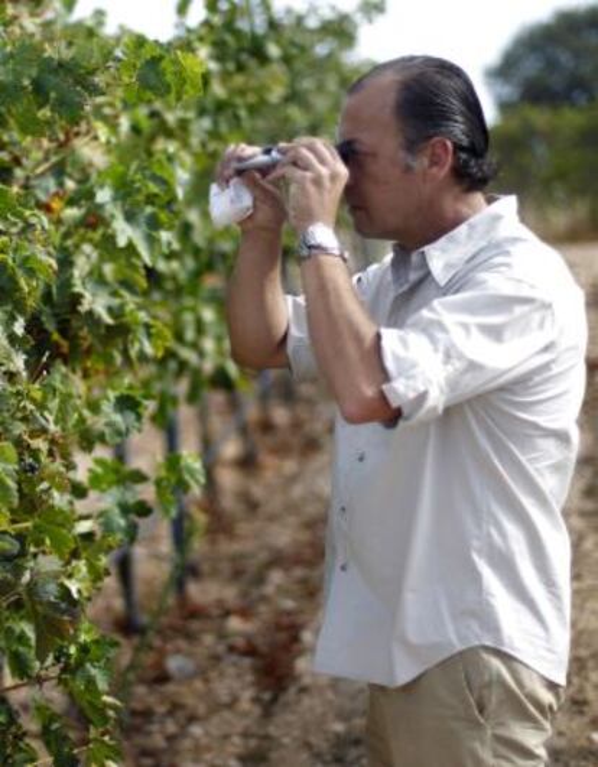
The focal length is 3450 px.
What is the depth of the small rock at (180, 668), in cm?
1159.4
